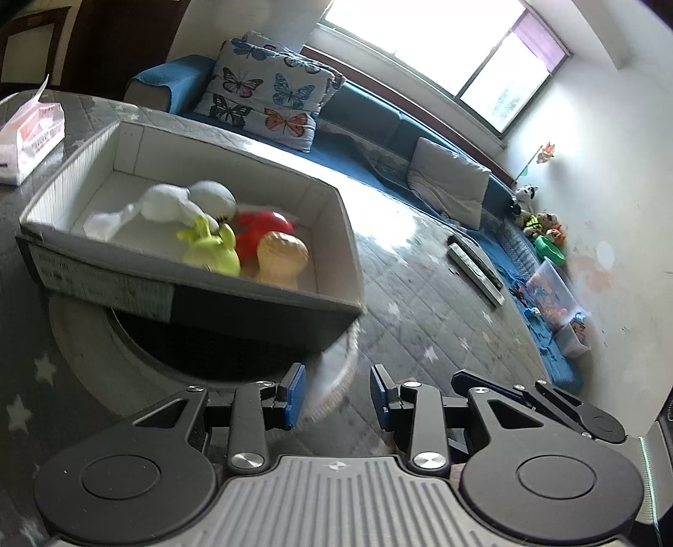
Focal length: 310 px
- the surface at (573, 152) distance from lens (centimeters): 177.4
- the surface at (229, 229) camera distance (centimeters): 23.2
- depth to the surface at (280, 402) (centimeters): 10.3
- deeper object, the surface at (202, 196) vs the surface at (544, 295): surface at (544, 295)
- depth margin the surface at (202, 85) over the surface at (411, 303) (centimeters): 72.3
